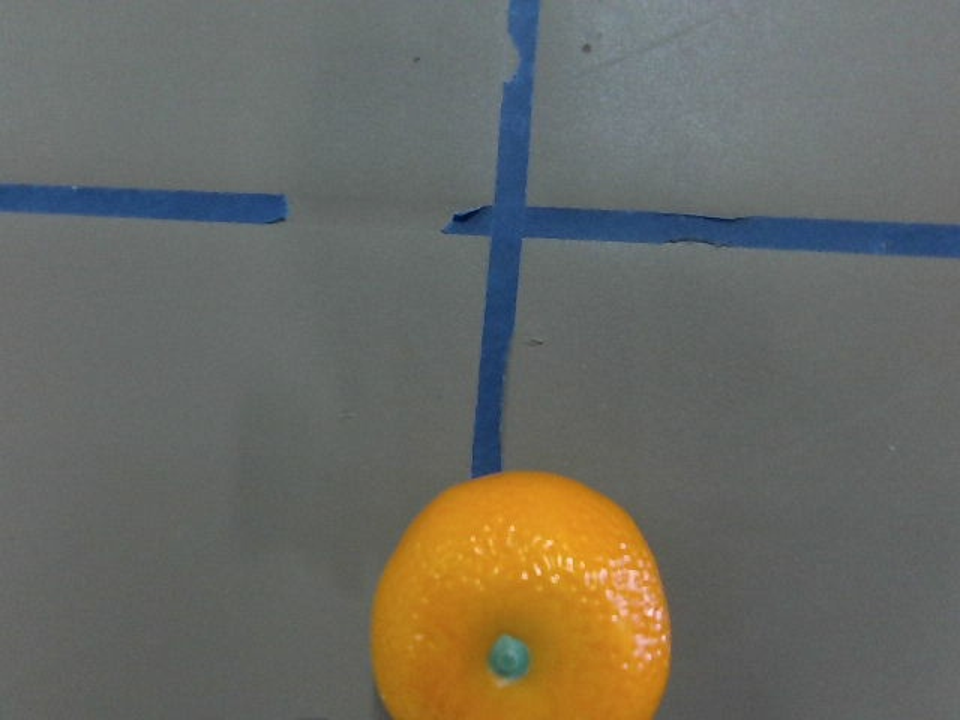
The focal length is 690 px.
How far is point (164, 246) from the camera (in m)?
0.231
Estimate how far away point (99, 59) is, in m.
0.240
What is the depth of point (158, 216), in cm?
23.2
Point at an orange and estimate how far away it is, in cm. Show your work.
Location: (521, 600)
Opposite edges: (377, 595), (663, 595)
Span in pixels = 663 - 377 = 286 px
True span ~ 6.9 cm
Depth = focal length * true span / span in pixels = 690 * 6.9 / 286 = 16.6 cm
